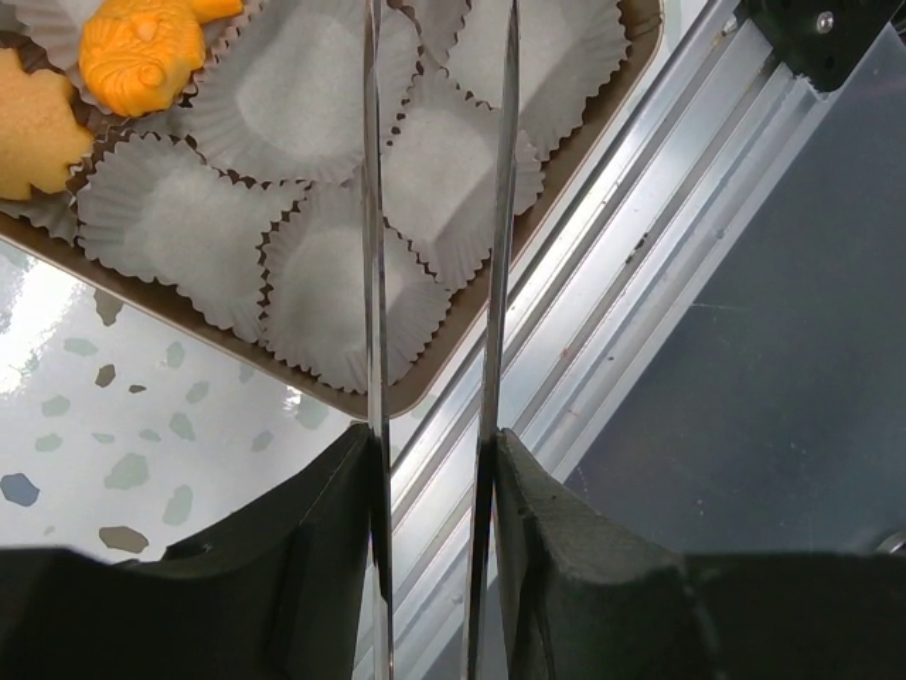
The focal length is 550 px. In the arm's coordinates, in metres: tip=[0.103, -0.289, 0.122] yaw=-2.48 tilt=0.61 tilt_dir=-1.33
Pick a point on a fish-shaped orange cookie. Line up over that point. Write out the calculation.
Fish-shaped orange cookie: pixel (143, 46)
Spot straight below the gripper: (379, 342)
Error right in the image ≈ -0.072 m
Error up in the image ≈ 0.104 m
Image right, in the arm's axes = (cos(yaw), sin(yaw)) = (cos(-2.48), sin(-2.48)) = (-0.789, -0.614)
Image up, in the arm's axes = (-sin(yaw), cos(yaw)) = (0.614, -0.789)
Move = error right × image right + error up × image up = -0.072 × (-0.789, -0.614) + 0.104 × (0.614, -0.789) = (0.121, -0.038) m
Target = tip + move = (0.103, -0.289) + (0.121, -0.038) = (0.224, -0.327) m
Distance to move = √(0.121² + (-0.038)²) = 0.127 m
Lined up before moving (within 0.02 m)? 0.127 ≥ 0.02, so no
